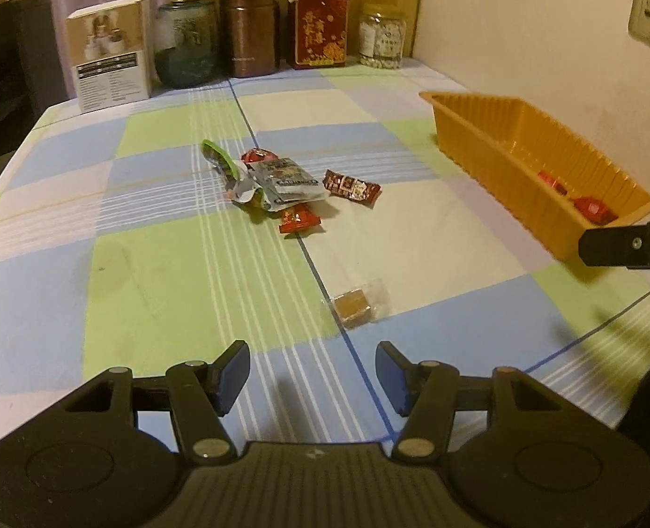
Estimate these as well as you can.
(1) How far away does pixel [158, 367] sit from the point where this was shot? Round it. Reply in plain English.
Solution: The estimated depth of pixel [158, 367] from the camera is 0.19 meters.
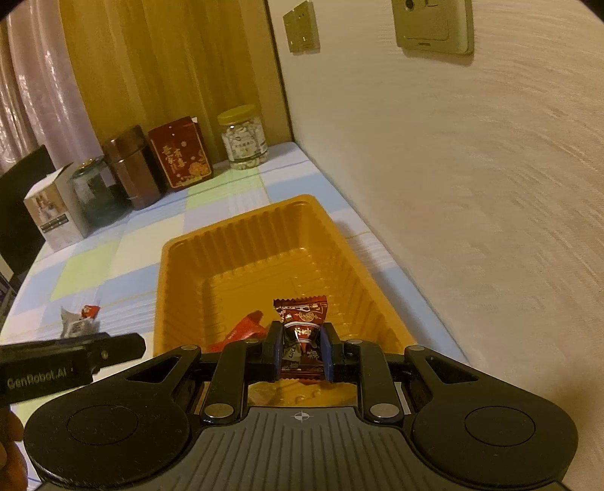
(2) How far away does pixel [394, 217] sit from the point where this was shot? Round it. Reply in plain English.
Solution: The estimated depth of pixel [394, 217] from the camera is 0.32 meters.
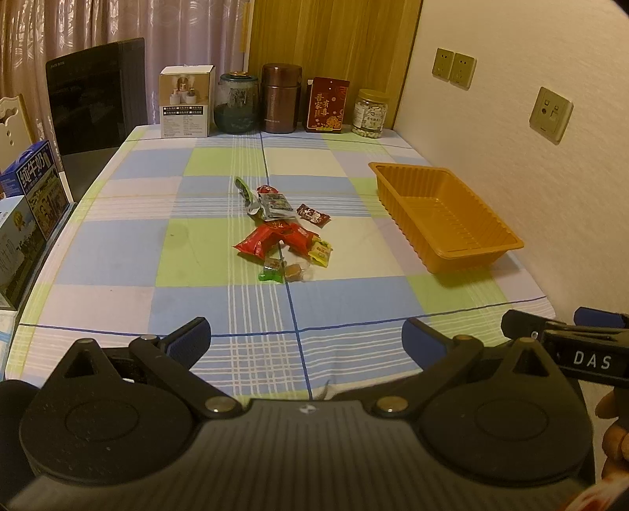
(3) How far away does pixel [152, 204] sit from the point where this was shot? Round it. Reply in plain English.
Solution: The estimated depth of pixel [152, 204] from the camera is 0.47 meters.
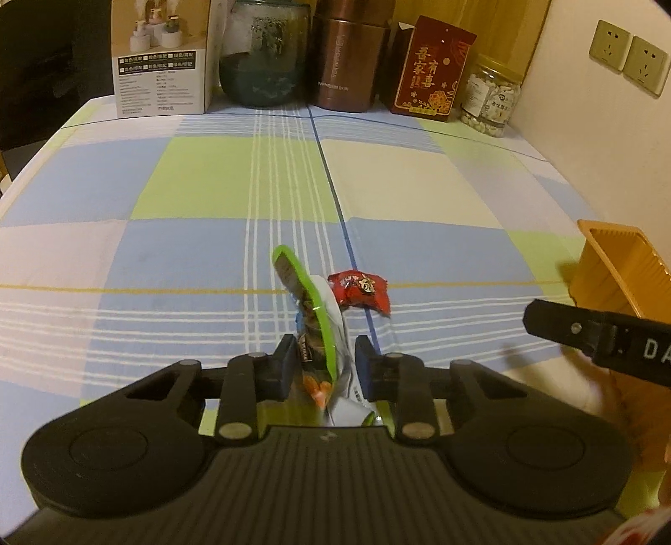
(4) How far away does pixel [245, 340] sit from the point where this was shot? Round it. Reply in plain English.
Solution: The estimated depth of pixel [245, 340] from the camera is 0.17 meters.
